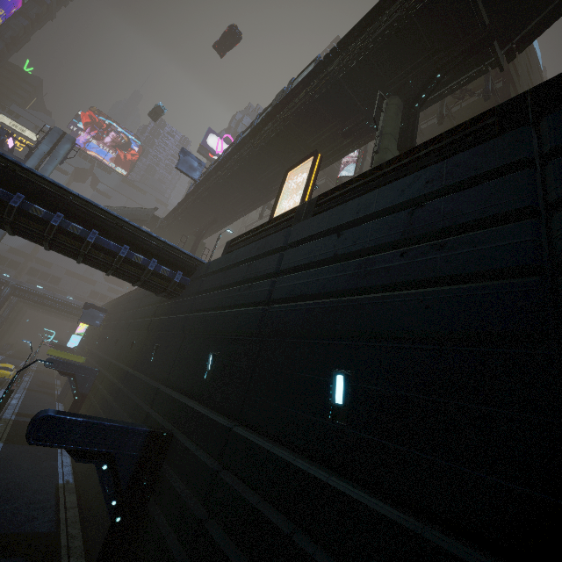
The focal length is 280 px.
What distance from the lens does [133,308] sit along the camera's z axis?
23.6 m

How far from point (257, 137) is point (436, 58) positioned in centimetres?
1184

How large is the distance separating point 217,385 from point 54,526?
9729 mm

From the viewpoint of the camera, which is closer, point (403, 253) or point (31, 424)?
point (403, 253)

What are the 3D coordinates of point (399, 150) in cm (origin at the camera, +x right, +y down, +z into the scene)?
(535, -590, 1272)

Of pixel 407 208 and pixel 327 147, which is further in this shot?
pixel 327 147

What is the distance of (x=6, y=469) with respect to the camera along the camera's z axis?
554 inches

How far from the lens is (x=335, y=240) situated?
7.00 m

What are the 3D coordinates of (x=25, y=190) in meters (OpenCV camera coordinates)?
(-9.94, -3.54, 10.95)

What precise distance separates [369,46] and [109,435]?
19.0 meters

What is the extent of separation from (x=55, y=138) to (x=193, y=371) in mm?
35848

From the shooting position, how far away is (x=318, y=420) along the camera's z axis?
5320 mm

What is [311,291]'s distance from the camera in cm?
684

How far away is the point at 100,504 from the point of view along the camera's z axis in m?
11.3

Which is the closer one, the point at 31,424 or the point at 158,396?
the point at 31,424

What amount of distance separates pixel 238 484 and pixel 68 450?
485cm

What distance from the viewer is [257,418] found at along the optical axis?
6598mm

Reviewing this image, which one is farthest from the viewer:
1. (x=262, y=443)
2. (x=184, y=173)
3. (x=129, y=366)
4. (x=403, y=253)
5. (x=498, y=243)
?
(x=184, y=173)

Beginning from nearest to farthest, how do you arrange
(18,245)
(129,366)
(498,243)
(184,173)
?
(498,243) < (129,366) < (184,173) < (18,245)

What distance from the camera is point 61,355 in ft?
100

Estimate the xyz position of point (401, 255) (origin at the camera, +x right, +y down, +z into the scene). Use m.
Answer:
(2.27, -0.49, 5.29)

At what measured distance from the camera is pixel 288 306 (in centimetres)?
726

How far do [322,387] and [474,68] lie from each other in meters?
16.9
